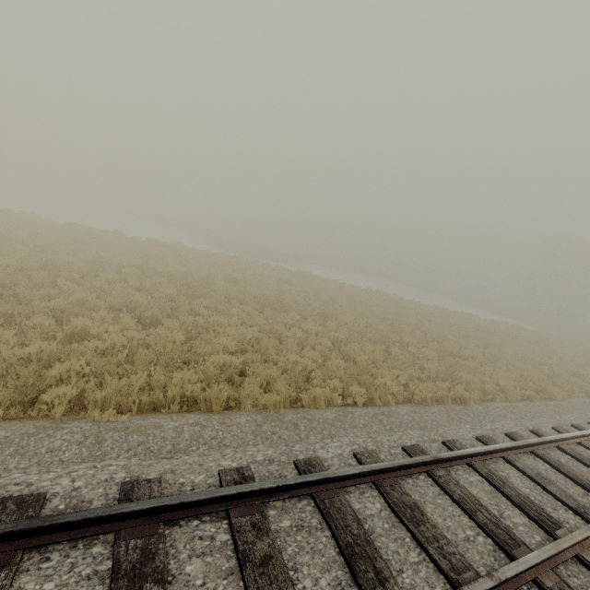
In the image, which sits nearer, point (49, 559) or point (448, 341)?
point (49, 559)

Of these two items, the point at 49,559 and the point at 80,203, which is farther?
the point at 80,203

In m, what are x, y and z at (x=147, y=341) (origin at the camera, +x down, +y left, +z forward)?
(1.21, 3.84, 7.70)

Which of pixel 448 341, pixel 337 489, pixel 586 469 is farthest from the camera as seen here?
pixel 448 341

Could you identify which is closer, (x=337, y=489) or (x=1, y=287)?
(x=337, y=489)

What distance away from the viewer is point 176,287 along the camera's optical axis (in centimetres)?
1207

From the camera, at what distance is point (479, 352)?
49.0ft

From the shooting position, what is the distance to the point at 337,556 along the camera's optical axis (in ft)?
10.3

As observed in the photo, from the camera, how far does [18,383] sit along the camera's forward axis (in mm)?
4820

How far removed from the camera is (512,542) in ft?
12.4

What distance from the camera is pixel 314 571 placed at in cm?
293

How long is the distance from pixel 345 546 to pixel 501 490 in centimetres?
318

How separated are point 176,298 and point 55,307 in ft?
12.9

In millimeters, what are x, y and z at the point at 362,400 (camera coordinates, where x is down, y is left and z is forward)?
(2517, -1616, 7035)

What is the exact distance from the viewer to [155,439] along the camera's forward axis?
423 centimetres

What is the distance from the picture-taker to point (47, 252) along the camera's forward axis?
44.3 feet

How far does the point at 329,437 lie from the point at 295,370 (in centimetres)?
280

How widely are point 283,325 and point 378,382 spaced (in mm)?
4652

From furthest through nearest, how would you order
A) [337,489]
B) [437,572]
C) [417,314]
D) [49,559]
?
[417,314]
[337,489]
[437,572]
[49,559]
